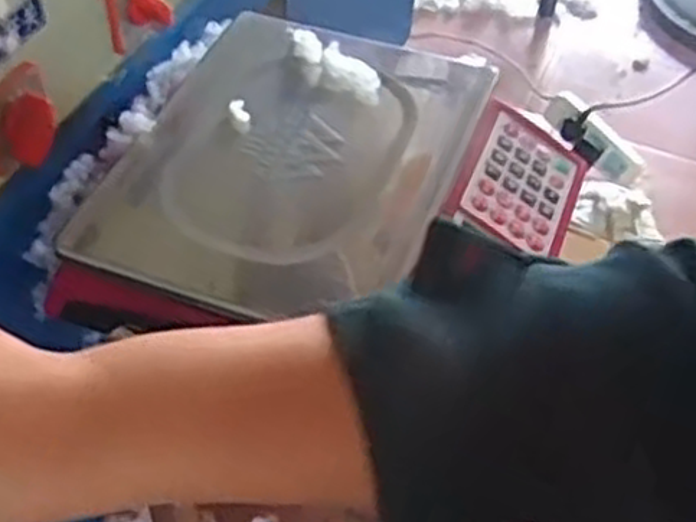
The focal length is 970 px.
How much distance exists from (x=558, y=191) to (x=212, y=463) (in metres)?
0.536

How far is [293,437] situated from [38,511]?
0.238 feet

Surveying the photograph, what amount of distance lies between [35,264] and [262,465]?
1.421ft

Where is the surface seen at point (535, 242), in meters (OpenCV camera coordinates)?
(0.139, -0.014, 0.728)

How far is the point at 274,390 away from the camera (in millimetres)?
287

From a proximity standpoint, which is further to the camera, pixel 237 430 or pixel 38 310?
pixel 38 310

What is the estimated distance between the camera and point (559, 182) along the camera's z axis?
0.770 metres

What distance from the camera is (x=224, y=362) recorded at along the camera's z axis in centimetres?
28.7

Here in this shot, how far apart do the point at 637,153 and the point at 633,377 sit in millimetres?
1247

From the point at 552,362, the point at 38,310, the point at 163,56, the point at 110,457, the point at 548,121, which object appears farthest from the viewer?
the point at 548,121

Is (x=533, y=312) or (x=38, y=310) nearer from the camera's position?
(x=533, y=312)

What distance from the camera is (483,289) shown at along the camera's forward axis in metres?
0.311

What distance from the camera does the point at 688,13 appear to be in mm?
1707

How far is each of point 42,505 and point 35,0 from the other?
17.13 inches

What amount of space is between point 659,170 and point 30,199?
1.045 m

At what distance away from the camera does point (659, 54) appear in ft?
5.426

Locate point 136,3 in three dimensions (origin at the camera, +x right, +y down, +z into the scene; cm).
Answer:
(-15.9, -19.3, 71.3)

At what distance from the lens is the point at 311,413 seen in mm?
287

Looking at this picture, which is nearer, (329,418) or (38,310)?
(329,418)

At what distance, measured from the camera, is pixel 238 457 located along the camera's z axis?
0.282 m

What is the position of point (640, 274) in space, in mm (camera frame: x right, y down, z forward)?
(94, 4, 316)

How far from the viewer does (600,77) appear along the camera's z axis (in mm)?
1640

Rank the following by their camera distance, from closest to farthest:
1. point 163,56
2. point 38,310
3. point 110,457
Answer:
point 110,457, point 38,310, point 163,56
